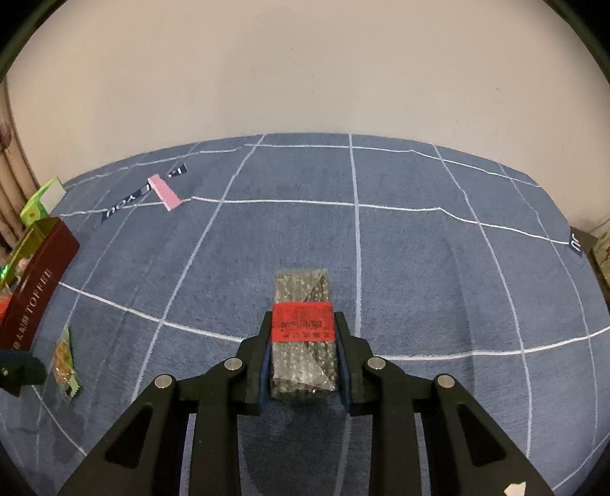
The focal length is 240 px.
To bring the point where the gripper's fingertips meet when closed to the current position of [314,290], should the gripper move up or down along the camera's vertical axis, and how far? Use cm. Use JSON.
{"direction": "up", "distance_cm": 2.3}

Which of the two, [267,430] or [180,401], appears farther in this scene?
[267,430]

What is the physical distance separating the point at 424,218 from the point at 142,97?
18.76 inches

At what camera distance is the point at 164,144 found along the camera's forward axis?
1.127 feet

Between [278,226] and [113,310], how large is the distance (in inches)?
6.05

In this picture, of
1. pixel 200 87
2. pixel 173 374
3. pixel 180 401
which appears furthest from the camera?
pixel 200 87

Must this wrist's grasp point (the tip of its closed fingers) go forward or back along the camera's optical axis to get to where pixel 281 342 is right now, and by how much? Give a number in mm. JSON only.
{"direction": "back", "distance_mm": 40}

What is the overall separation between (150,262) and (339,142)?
262 mm

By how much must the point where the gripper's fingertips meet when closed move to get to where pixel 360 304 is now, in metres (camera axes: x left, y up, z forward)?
(-0.032, 0.010, 0.007)

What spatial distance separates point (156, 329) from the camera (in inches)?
5.13

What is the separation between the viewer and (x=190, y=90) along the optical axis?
0.268 meters

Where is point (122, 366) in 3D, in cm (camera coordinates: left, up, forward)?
(12.2, -7.2, 11.0)

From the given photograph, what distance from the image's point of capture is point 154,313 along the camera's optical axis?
138mm

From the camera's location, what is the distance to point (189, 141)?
337mm

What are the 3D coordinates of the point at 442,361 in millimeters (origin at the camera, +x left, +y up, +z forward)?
(-78, -58, 107)

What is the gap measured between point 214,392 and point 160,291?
0.120 m

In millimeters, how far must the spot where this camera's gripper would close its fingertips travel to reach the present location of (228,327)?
46

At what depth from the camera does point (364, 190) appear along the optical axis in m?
0.207

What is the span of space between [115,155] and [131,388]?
51.5cm

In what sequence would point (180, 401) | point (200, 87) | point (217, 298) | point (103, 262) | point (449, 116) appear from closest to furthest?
point (180, 401) → point (217, 298) → point (103, 262) → point (449, 116) → point (200, 87)

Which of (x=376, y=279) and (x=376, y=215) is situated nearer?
(x=376, y=279)

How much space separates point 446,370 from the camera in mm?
104

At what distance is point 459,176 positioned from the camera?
8.89 inches

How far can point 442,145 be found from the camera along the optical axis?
27.9 cm

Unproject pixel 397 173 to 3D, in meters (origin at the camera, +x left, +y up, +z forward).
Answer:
(-0.100, 0.092, 0.226)

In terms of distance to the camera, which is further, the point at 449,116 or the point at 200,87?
the point at 200,87
